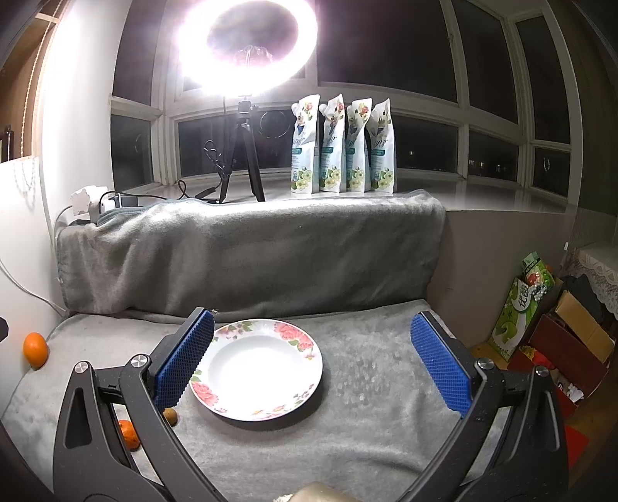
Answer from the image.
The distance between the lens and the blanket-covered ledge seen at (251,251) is 36.4 cm.
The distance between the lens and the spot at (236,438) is 18.9 cm.
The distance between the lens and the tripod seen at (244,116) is 39.7 cm.
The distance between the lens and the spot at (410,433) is 18.2 cm.
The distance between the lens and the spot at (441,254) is 41.1 cm.
